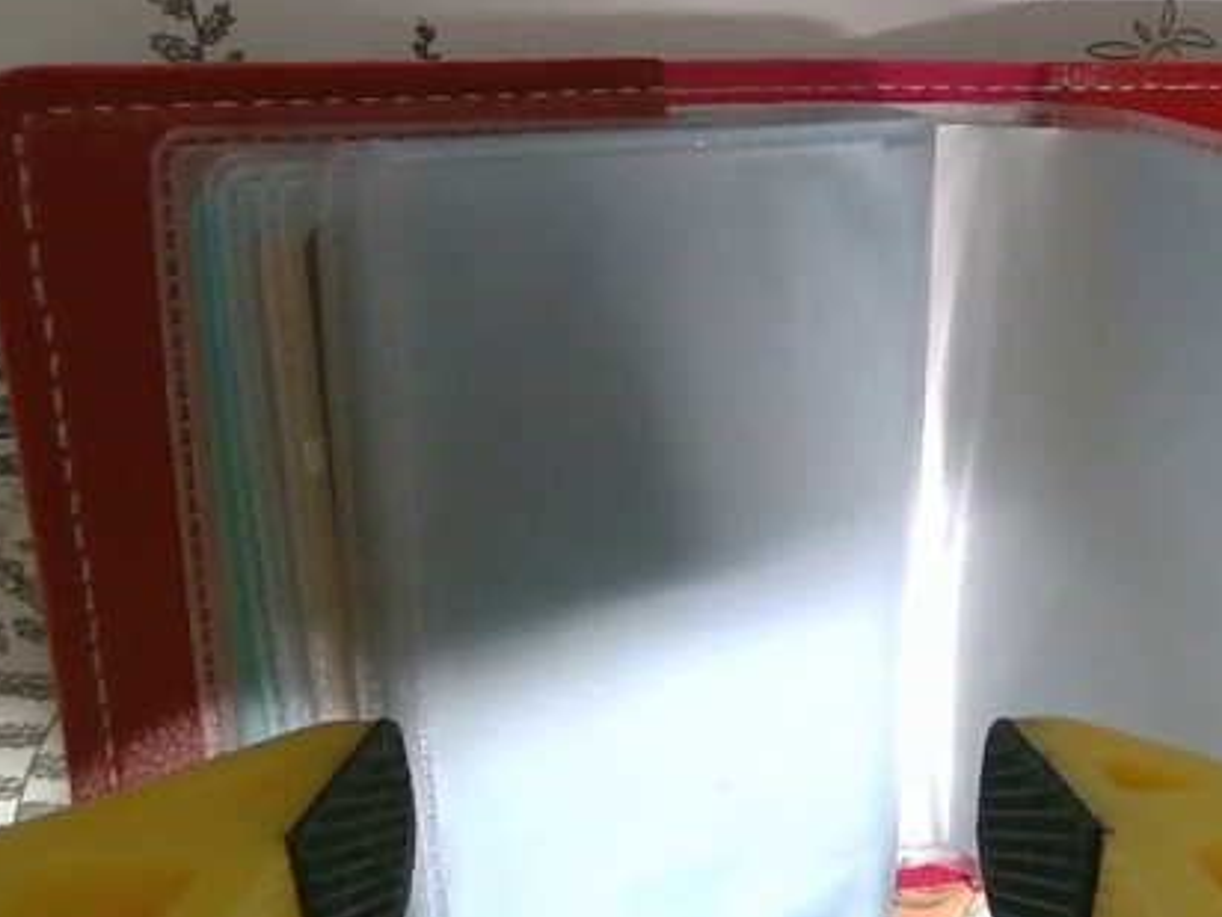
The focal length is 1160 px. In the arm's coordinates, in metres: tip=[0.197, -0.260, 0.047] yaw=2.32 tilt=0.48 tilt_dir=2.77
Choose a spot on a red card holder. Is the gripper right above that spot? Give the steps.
Red card holder: pixel (60, 137)
Where the gripper would land: (612, 667)
Offset right in the image ≈ -0.040 m
Offset up in the image ≈ 0.051 m
Image right, in the arm's axes = (cos(yaw), sin(yaw)) = (cos(2.32), sin(2.32)) = (-0.681, 0.732)
Image up, in the arm's axes = (-sin(yaw), cos(yaw)) = (-0.732, -0.681)
Move = offset right · image right + offset up · image up = -0.040 · (-0.681, 0.732) + 0.051 · (-0.732, -0.681) = (-0.010, -0.064) m
Goal = tip + move = (0.197, -0.260) + (-0.010, -0.064) = (0.187, -0.324) m
Distance to move = √((-0.010)² + (-0.064)²) = 0.065 m
Lined up (within 0.02 m)? 0.065 ≥ 0.02, so no
